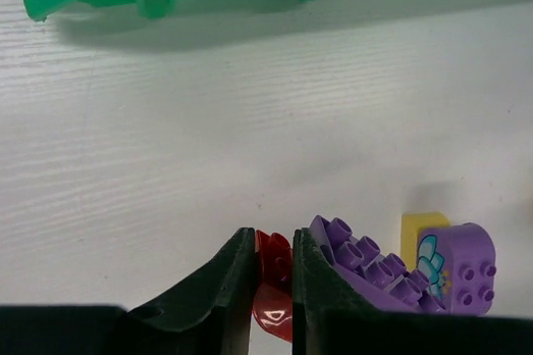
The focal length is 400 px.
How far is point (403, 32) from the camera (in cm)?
26.6
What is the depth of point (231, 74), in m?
0.238
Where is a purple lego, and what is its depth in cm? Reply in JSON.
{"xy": [370, 263], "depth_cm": 15.0}
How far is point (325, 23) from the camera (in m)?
0.250
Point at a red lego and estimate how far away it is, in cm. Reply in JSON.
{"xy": [273, 284], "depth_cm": 13.3}
